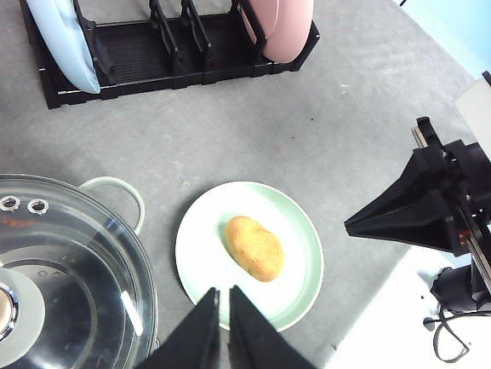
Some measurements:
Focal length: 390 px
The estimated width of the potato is 2.2 in.
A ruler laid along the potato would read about 3.5 in.
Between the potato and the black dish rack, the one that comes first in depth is the potato.
